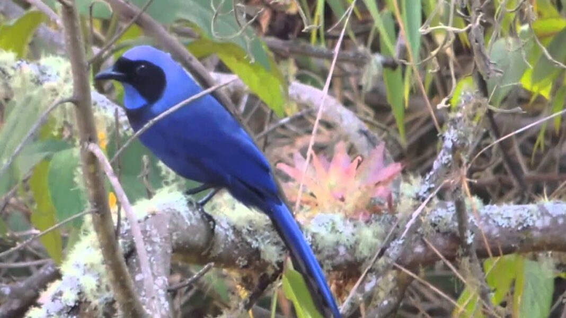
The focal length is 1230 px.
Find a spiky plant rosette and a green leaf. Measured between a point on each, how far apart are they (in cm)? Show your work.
Spiky plant rosette: at (342, 183), depth ≈ 108.1 cm
Green leaf: at (392, 78), depth ≈ 123.7 cm
Gap in the image plane ≈ 11.9 cm
Depth gap = 123.7 − 108.1 = 15.6 cm
Straight-line distance = √(gap in the image plane² + depth gap²) = √(11.9² + 15.6²) = 19.6 cm
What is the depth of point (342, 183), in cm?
108.1
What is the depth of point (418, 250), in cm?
104.2
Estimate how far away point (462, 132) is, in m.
0.96
